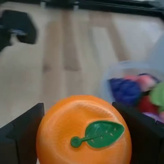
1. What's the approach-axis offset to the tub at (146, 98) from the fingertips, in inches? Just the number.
4.7
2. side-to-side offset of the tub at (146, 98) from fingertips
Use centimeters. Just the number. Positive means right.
+12.2
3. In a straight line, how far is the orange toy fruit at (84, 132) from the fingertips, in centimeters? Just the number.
3.5
